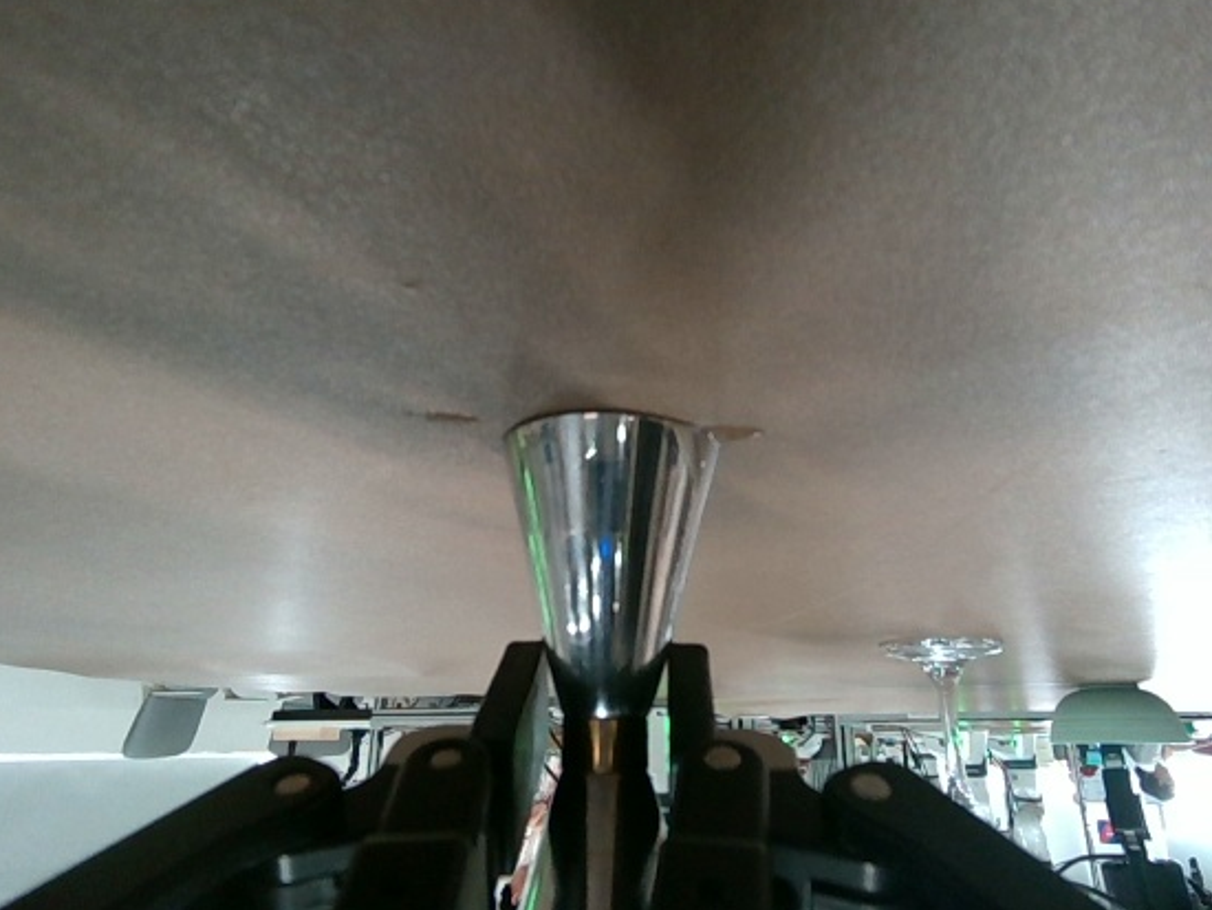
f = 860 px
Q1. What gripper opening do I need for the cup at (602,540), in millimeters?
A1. About 30 millimeters across.

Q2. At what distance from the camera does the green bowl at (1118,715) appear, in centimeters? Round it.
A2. Looks like 86 centimeters.

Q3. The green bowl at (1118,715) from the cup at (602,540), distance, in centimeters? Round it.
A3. Somewhere around 91 centimeters.

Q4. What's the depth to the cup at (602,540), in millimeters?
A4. It's about 143 millimeters away.

